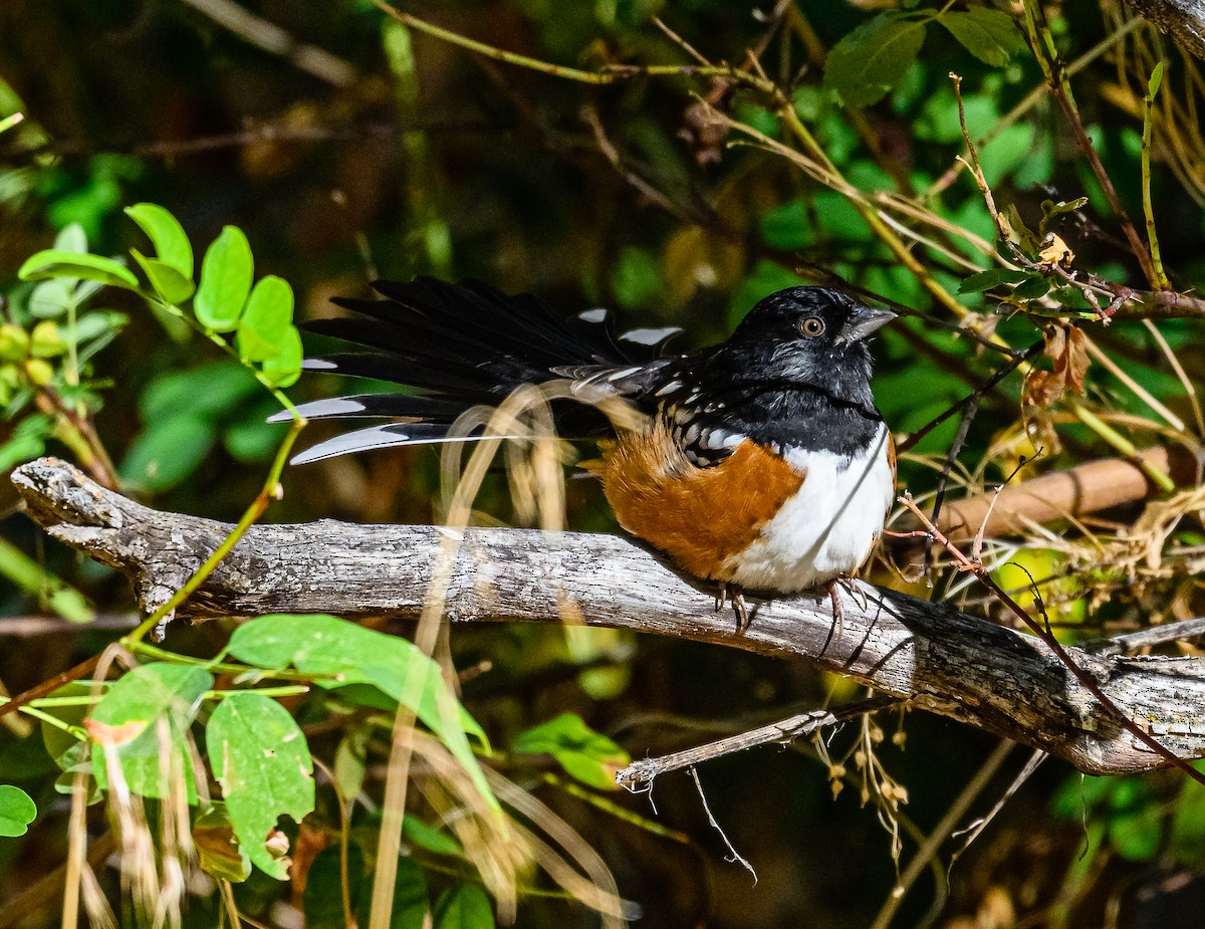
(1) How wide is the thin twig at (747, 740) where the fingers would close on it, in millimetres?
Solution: roughly 4 mm
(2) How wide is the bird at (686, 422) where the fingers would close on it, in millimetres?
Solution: roughly 69 mm
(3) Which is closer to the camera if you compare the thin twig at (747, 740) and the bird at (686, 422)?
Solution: the thin twig
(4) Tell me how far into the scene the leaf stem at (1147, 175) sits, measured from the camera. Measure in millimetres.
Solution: roughly 474 mm
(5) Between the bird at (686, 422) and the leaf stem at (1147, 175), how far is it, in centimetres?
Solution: roughly 16.8 cm
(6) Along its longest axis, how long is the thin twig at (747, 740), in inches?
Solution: roughly 3.4 in
